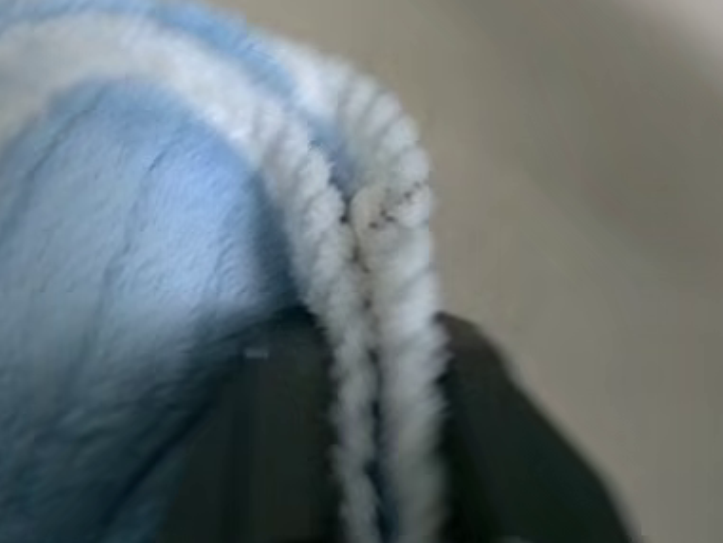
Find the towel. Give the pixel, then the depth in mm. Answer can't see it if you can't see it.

(380, 378), 72 millimeters

